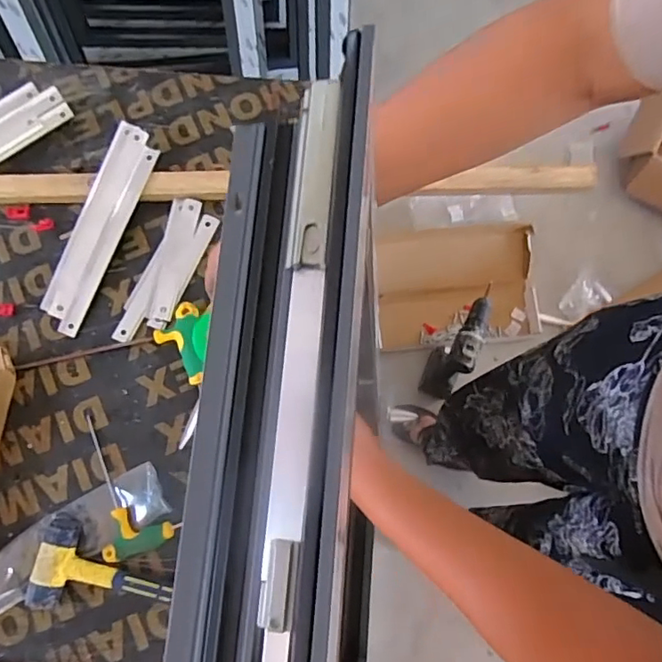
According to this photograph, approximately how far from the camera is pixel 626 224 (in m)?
1.599

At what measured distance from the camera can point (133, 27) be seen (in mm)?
1709

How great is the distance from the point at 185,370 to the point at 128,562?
0.193 meters

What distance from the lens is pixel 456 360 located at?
1.189 meters

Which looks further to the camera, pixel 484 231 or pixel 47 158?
pixel 484 231

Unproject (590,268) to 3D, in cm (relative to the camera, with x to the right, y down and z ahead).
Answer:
(71.6, -16.1, 157.0)

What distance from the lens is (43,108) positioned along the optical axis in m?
0.591

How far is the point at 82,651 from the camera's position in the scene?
1.479 feet

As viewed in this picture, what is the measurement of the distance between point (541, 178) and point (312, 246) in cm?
48.5

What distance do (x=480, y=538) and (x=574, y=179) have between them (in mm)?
424

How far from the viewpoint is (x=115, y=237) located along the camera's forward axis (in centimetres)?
57.8

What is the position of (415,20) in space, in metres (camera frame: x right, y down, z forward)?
(0.291, -1.089, 2.058)

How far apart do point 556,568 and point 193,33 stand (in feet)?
5.962

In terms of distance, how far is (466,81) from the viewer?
384mm

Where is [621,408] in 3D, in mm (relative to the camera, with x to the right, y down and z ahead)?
(244, 70, 466)

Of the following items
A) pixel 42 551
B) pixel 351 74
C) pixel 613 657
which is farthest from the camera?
pixel 42 551

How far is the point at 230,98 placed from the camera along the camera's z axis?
25.27 inches

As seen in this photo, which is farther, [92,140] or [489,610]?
[92,140]

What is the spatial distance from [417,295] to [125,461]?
1.090 meters

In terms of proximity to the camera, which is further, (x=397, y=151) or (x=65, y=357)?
(x=65, y=357)

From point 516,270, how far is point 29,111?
1.235m

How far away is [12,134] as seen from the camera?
1.909 ft

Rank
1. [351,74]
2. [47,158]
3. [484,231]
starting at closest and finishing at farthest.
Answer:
[351,74], [47,158], [484,231]
